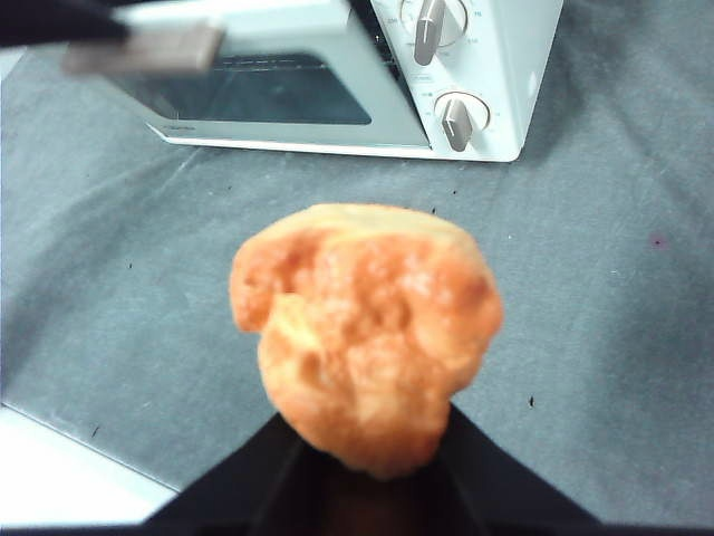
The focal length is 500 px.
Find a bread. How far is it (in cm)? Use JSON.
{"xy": [364, 328], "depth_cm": 7.9}
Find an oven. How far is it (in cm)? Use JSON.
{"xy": [491, 68], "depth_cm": 29.1}
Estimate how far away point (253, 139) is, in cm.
47.6
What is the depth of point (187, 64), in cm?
26.1
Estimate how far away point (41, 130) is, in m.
0.68
